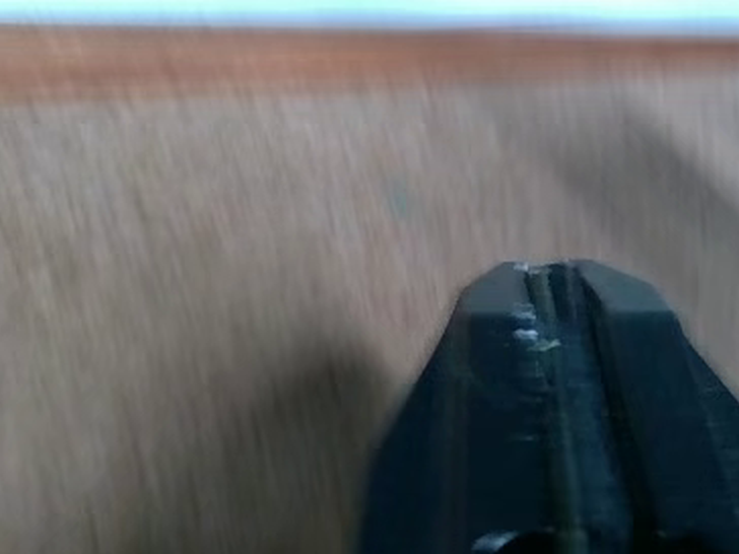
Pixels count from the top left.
* **closest between the surface at (463, 47) and the surface at (675, 348):** surface at (675, 348)
* **the surface at (595, 366) depth estimate (centimeters):** 7.1
* **depth to the surface at (252, 248) (centimeters):** 13.4
* **distance from camera to the surface at (532, 388) (centimeters):** 6.8
* **the surface at (713, 301) camera distance (centimeters):** 17.1
